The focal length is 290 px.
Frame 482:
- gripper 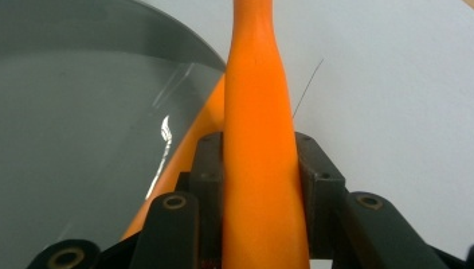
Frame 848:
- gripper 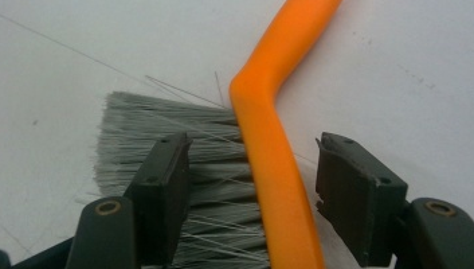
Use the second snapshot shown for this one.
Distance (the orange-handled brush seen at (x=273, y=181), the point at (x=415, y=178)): 6 cm
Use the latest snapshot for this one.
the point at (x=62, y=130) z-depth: 15 cm
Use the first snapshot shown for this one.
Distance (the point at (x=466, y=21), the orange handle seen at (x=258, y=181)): 28 cm
